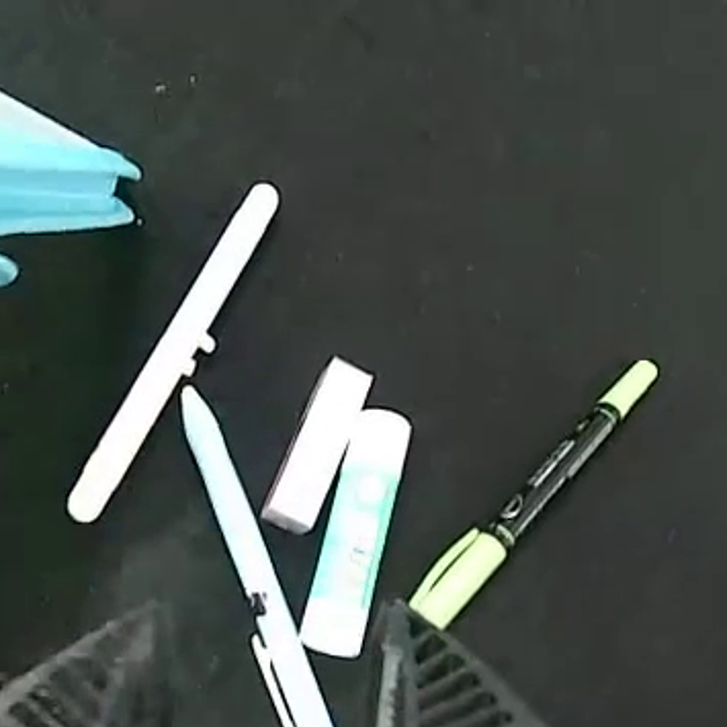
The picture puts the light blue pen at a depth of 282 millimetres.
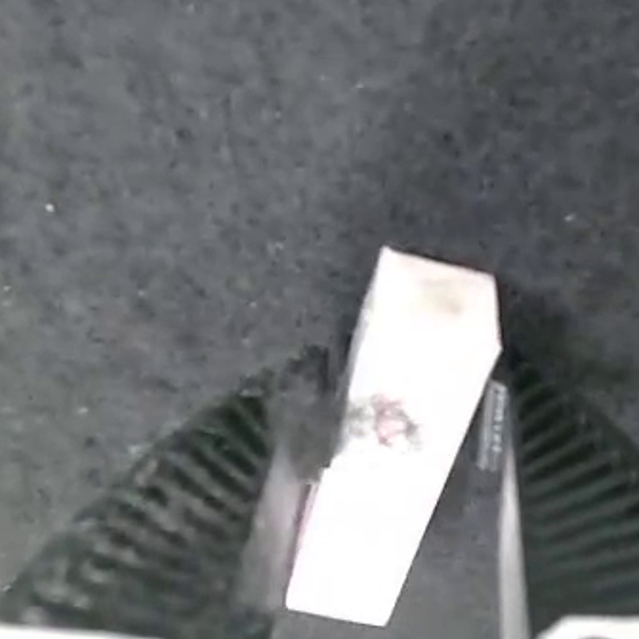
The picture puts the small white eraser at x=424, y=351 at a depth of 108 millimetres.
